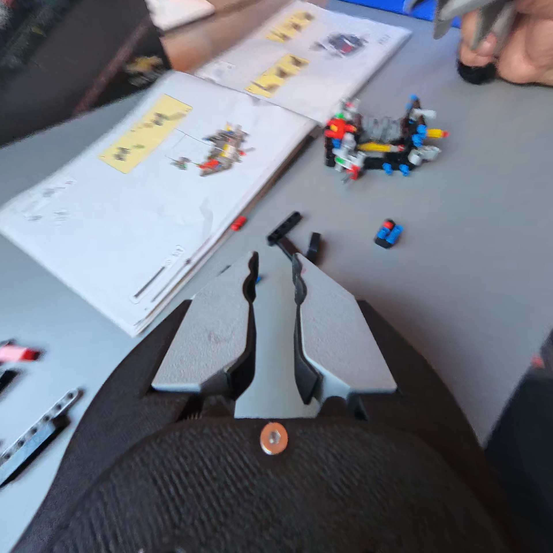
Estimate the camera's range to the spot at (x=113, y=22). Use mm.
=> Approximately 247 mm.
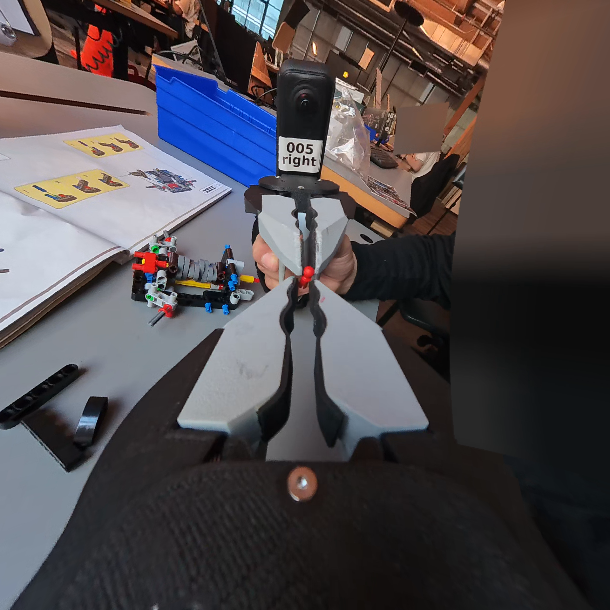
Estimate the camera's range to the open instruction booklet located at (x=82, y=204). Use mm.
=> Approximately 257 mm.
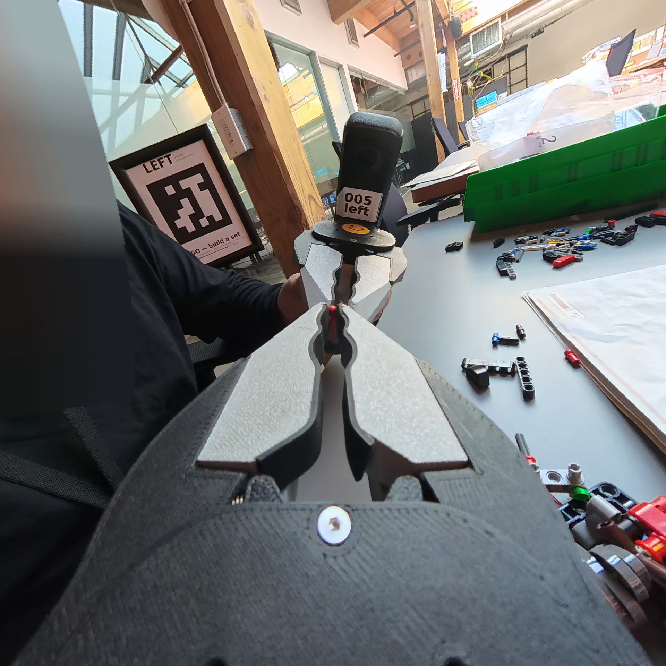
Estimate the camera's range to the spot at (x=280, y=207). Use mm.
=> Approximately 931 mm.
